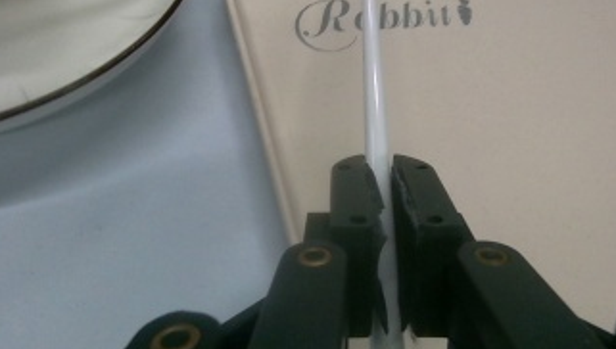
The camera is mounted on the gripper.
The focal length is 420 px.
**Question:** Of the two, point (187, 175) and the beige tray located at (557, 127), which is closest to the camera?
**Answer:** point (187, 175)

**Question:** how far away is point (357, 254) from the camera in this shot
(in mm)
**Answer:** That's 75 mm.

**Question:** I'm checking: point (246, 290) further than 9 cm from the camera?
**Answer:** Yes

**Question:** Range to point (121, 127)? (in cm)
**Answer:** Roughly 15.6 cm from the viewpoint.

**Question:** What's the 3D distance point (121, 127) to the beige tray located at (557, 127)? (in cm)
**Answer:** Somewhere around 19.4 cm.

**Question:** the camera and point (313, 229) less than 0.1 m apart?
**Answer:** Yes

